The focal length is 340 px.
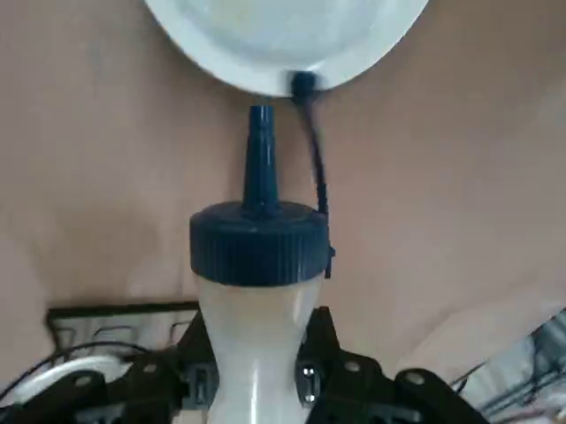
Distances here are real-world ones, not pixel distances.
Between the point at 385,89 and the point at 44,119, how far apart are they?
25.9cm

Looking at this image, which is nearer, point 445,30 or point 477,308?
point 445,30

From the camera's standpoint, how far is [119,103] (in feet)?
0.803

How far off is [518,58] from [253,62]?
228 mm

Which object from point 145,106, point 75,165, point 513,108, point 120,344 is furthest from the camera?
point 120,344

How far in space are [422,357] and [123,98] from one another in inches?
30.37

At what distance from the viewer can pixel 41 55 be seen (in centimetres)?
21.4

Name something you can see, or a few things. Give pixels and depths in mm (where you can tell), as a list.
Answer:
- white IKEA plate (284, 35): 230 mm
- transparent sauce bottle (256, 264)
- small tethered cap (302, 85): 239 mm

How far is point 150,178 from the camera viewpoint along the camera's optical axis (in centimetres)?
29.3

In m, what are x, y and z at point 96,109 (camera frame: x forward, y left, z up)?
(0.244, 0.136, 0.076)

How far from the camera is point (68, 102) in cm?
23.7

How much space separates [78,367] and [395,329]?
497 millimetres

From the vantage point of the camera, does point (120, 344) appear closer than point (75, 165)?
No

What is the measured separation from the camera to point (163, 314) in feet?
1.386

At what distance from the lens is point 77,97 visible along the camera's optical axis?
236 mm

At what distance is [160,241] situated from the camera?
1.135 ft

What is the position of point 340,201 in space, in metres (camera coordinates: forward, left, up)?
(0.360, -0.058, 0.015)

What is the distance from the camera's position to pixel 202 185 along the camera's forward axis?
309 millimetres
